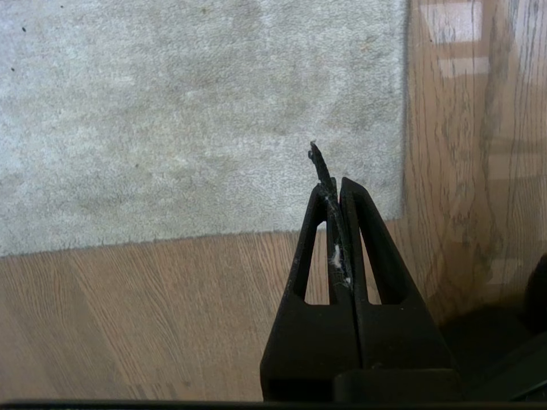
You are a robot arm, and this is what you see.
How far is the point at <446, 258> from the point at <321, 63>?
(A) 32 cm (B) 66 cm (C) 15 cm
Answer:
A
In this picture, how far from the camera is the point at <68, 195>?
(A) 30 cm (B) 52 cm
Answer:
B
Now find how far the point at <68, 195> is from the point at <405, 19>.
(A) 24 cm (B) 48 cm (C) 12 cm
Answer:
B
How do the point at <405, 19> and the point at <86, 384> compare, which is closer to the camera?
(A) the point at <86, 384> (B) the point at <405, 19>
Answer:
B
Not the pixel distance, the real one: how far is the point at <54, 59> from the point at <86, 384>?
(A) 92 cm (B) 54 cm
Answer:
B
Which has the lower depth value, the point at <446, 258> or the point at <327, 28>?
(A) the point at <446, 258> (B) the point at <327, 28>
Answer:
B
What is the distance between the camera and the point at <54, 59>?
(A) 81 cm (B) 45 cm
Answer:
B
Please tell me the depth of the point at <321, 63> as seen from the camera.
(A) 59 cm (B) 41 cm
Answer:
B
